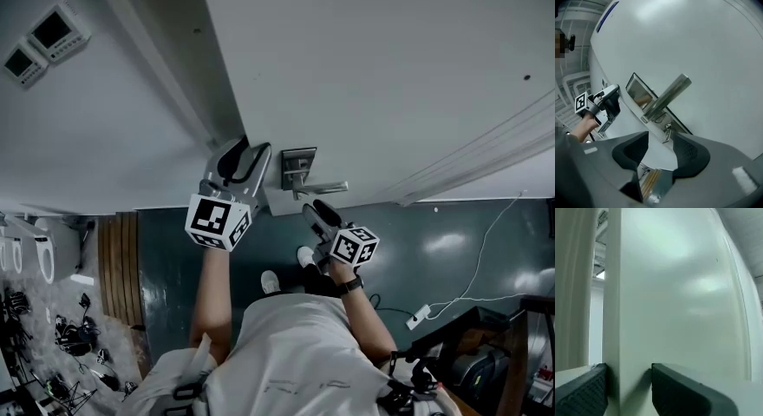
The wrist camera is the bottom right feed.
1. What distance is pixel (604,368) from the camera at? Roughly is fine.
around 0.10 metres
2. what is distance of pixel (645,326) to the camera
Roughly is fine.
around 0.12 metres
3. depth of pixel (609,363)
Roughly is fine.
around 0.11 metres
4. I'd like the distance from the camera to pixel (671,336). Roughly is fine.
around 0.14 metres
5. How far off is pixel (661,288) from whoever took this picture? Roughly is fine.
around 0.14 metres
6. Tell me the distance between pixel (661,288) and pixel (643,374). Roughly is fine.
around 0.08 metres
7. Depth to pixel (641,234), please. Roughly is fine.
around 0.13 metres
